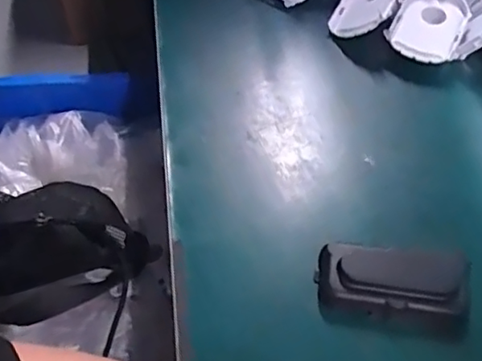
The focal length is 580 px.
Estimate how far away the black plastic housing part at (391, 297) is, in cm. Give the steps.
Edge pixels: (313, 280), (469, 292)
True size ≈ 11.4 cm
Size in pixels = √((469 - 313)² + (292 - 280)²) = 156 px
Depth = focal length × true size / size in pixels = 580 × 11.4 / 156 = 42.4 cm
